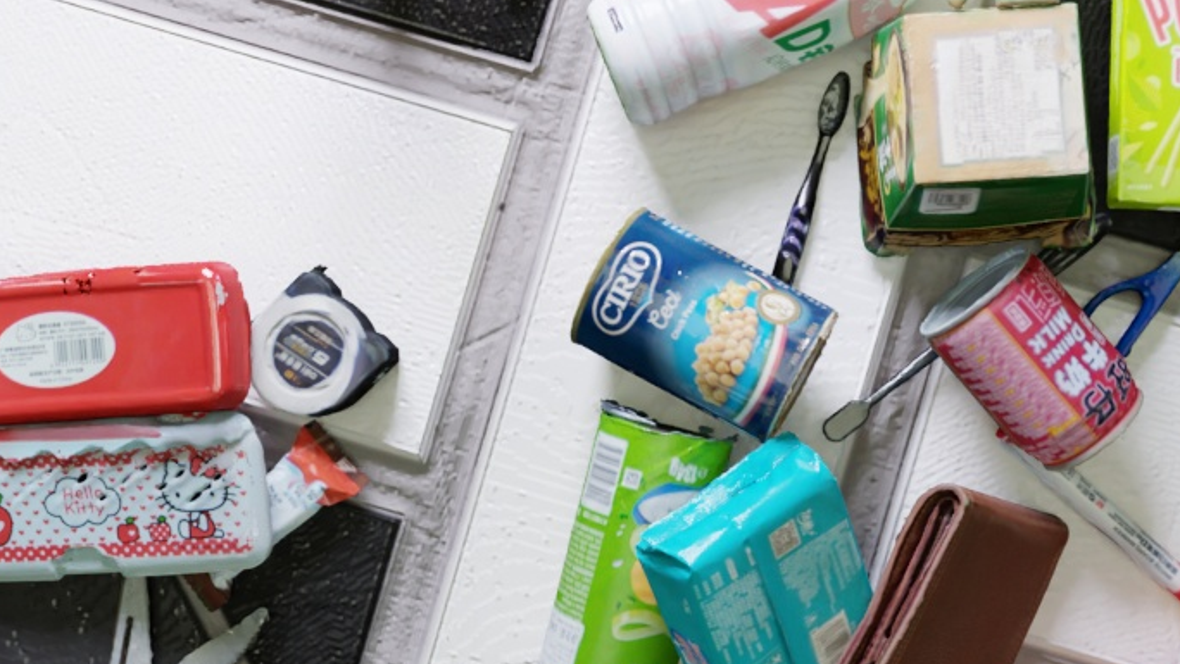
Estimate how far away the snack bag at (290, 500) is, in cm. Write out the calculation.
Edges: (186, 581), (344, 451)
True size: about 10.4 cm
Apparent size = sqrt((344 - 186)^2 + (581 - 451)^2) = 205 px
Focal length: about 1580 px
Depth = focal length * true size / apparent size = 1580 * 10.4 / 205 = 80.2 cm
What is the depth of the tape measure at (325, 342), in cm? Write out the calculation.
Edges: (261, 400), (361, 309)
True size: about 6.8 cm
Apparent size = sqrt((361 - 261)^2 + (400 - 309)^2) = 135 px
Depth = focal length * true size / apparent size = 1580 * 6.8 / 135 = 79.6 cm
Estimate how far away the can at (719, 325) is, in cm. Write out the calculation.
Edges: (596, 265), (807, 379)
True size: about 11.6 cm
Apparent size = sqrt((807 - 596)^2 + (379 - 265)^2) = 240 px
Depth = focal length * true size / apparent size = 1580 * 11.6 / 240 = 76.4 cm
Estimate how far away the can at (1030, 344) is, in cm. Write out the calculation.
Edges: (962, 278), (1102, 443)
True size: about 10.4 cm
Apparent size = sqrt((1102 - 962)^2 + (443 - 278)^2) = 216 px
Depth = focal length * true size / apparent size = 1580 * 10.4 / 216 = 76.1 cm
